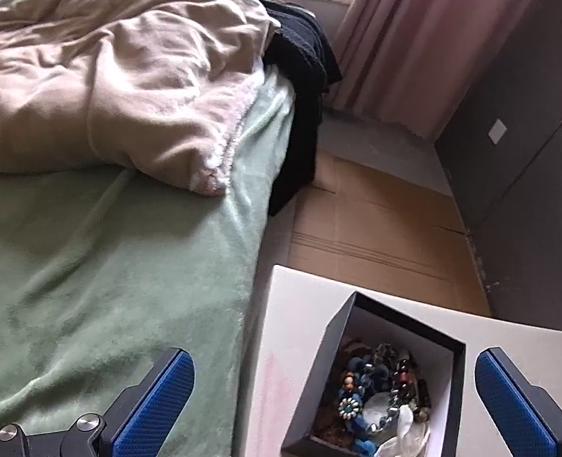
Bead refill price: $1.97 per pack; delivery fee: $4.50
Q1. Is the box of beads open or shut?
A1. The box is open.

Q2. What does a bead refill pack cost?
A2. A bead refill pack costs $1.97.

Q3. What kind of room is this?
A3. It looks like a bedroom.

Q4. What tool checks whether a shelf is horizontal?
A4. A spirit level

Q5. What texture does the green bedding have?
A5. It looks soft and fuzzy, like plush fleece.

Q6. At what distance from the camera does the black open box near (311, 410) appear? Tell me briefly.
A6. 17.4 cm or so.

Q7. depth from camera for the white table near (538, 357)
Tell me briefly.
A7. Close to 29.9 cm.

